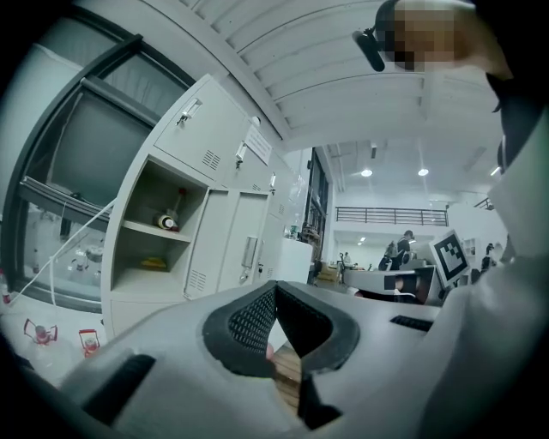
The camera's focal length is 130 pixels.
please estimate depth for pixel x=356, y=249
approximately 5.11 m
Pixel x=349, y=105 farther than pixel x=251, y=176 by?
approximately 0.44 m
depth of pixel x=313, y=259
approximately 2.37 m
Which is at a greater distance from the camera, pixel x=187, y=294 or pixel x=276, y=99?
pixel x=276, y=99
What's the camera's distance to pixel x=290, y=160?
approximately 2.04 m
